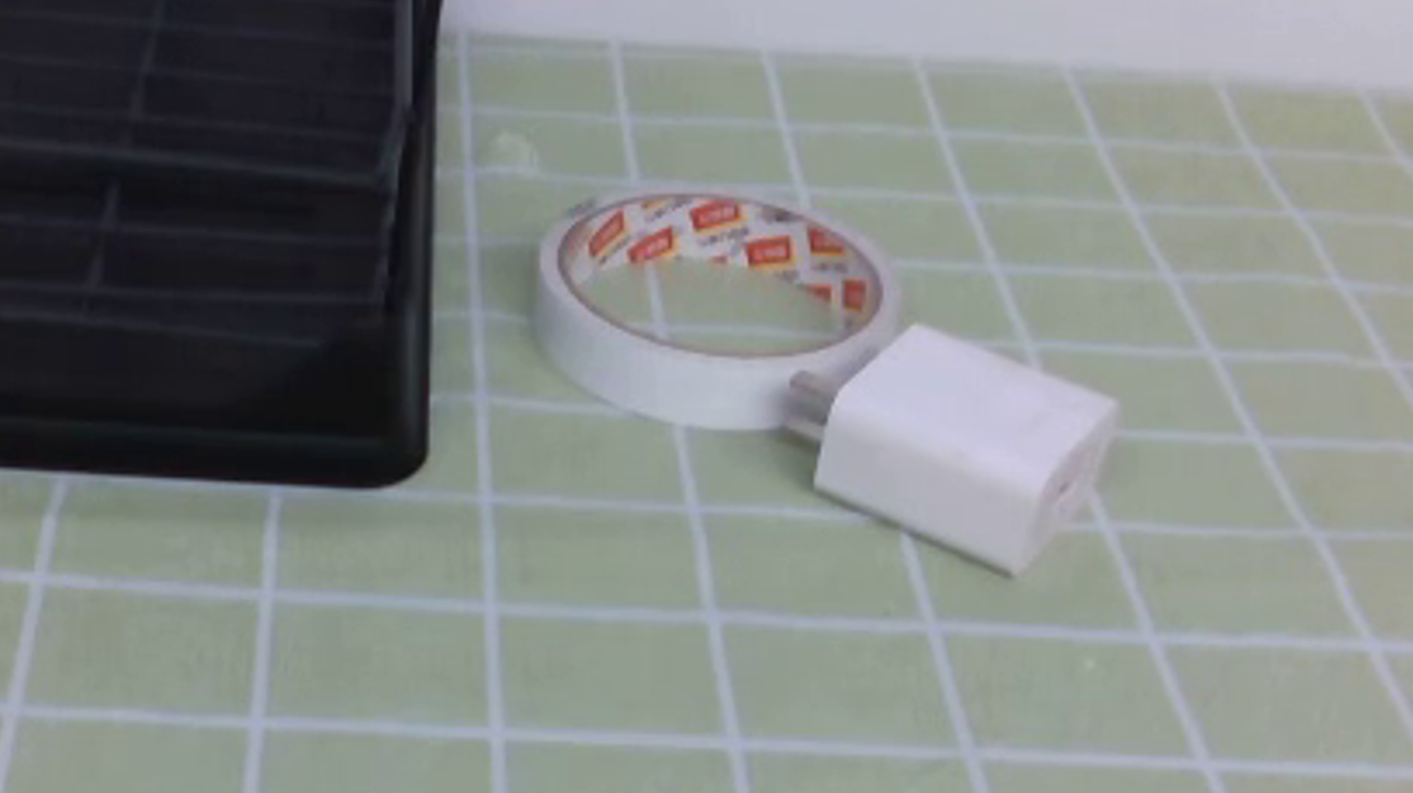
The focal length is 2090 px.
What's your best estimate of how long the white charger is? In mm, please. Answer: 74
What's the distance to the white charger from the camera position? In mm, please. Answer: 472
